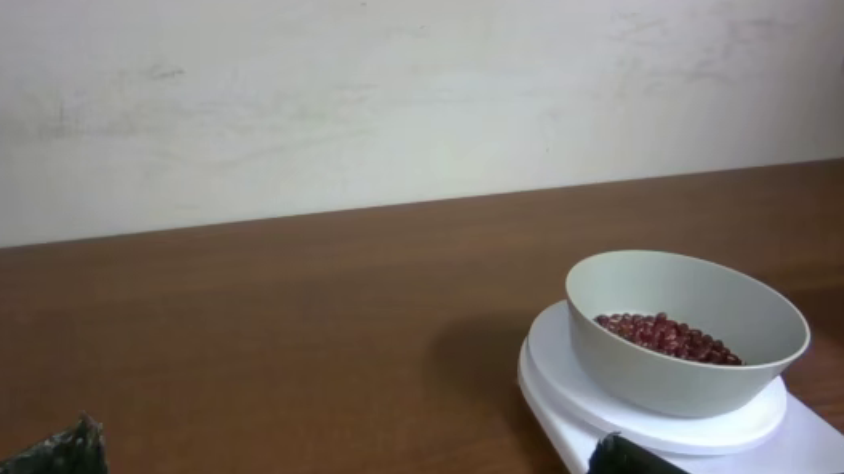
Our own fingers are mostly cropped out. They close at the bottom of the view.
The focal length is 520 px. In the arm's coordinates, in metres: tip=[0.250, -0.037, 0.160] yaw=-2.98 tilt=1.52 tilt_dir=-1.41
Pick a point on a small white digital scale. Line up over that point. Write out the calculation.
Small white digital scale: pixel (764, 450)
Spot straight below the gripper: below the picture
Gap right in the picture ≈ 0.216 m
Gap up in the picture ≈ 0.131 m
Picture right, in the arm's axes = (cos(yaw), sin(yaw)) = (cos(-2.98), sin(-2.98)) = (-0.987, -0.161)
Picture up, in the arm's axes = (-sin(yaw), cos(yaw)) = (0.161, -0.987)
Move = gap right · picture right + gap up · picture up = 0.216 · (-0.987, -0.161) + 0.131 · (0.161, -0.987) = (-0.192, -0.164) m
Goal = tip + move = (0.250, -0.037) + (-0.192, -0.164) = (0.058, -0.201) m
Distance to move = √((-0.192)² + (-0.164)²) = 0.253 m
Lined up before moving (within 0.02 m)? 0.253 ≥ 0.02, so no
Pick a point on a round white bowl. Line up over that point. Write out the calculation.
Round white bowl: pixel (622, 282)
Spot straight below the gripper: below the picture
Gap right in the picture ≈ 0.175 m
Gap up in the picture ≈ 0.236 m
Picture right, in the arm's axes = (cos(yaw), sin(yaw)) = (cos(-2.98), sin(-2.98)) = (-0.987, -0.161)
Picture up, in the arm's axes = (-sin(yaw), cos(yaw)) = (0.161, -0.987)
Move = gap right · picture right + gap up · picture up = 0.175 · (-0.987, -0.161) + 0.236 · (0.161, -0.987) = (-0.135, -0.261) m
Goal = tip + move = (0.250, -0.037) + (-0.135, -0.261) = (0.115, -0.298) m
Distance to move = √((-0.135)² + (-0.261)²) = 0.294 m
Lined up before moving (within 0.02 m)? 0.294 ≥ 0.02, so no
